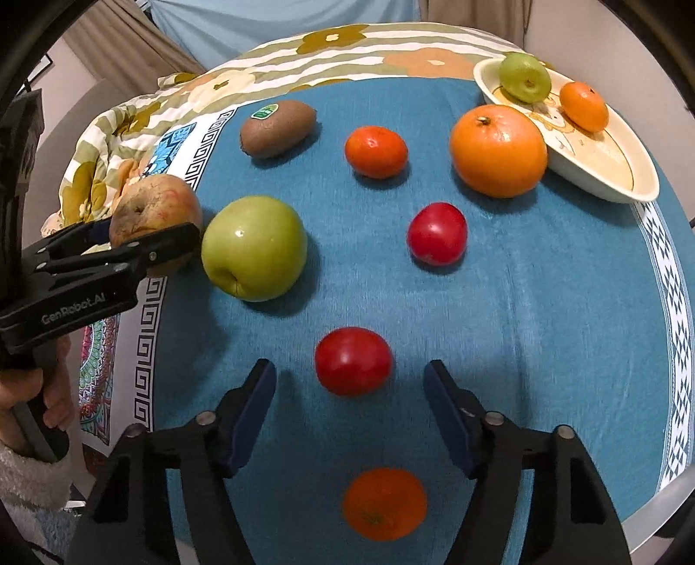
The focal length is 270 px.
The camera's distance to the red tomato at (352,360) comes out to 10.4 cm.
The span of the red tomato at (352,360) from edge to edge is 3.3 cm.
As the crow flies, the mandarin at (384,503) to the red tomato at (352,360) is 6.2 cm.
